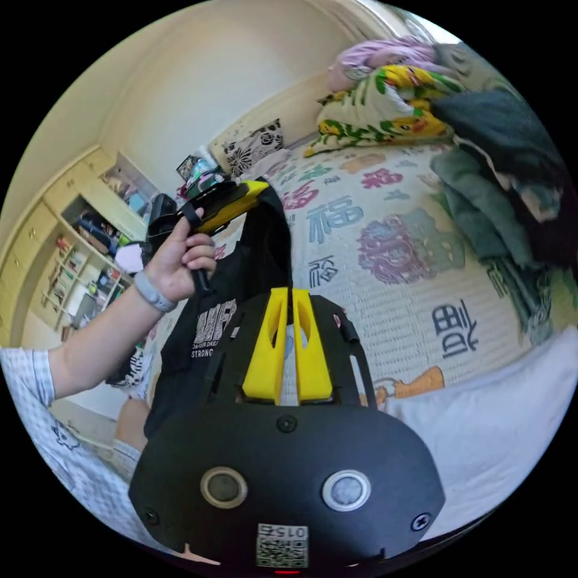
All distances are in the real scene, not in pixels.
Based on this photo, what's the distance between the spot at pixel (333, 212) and the spot at pixel (399, 345)? Tell me briefly.
=> Roughly 13.7 inches in a straight line.
The spot at pixel (381, 365) — depth? Tell me briefly.
=> Estimated at 7.1 inches.
For this image, determine the depth of the spot at pixel (333, 212). Answer in a sentence.
=> The camera is 15.6 inches from the spot at pixel (333, 212).
please estimate depth for the spot at pixel (329, 154)
Answer in a sentence.
=> The camera is 28.3 inches from the spot at pixel (329, 154).
What depth does the camera see the spot at pixel (376, 156) at? Answer in a sentence.
=> I'd estimate 18.7 inches.
What is the depth value of the spot at pixel (264, 369)? Tell me briefly.
=> Estimated at 2.6 inches.
What's the straight distance from the spot at pixel (381, 365) over to the spot at pixel (264, 369)? Tell me briefly.
=> About 7.0 inches.
Please identify which of the spot at pixel (399, 345) and the spot at pixel (186, 309) is nearest the camera. Answer in a sentence.
=> The spot at pixel (399, 345) sits closer.
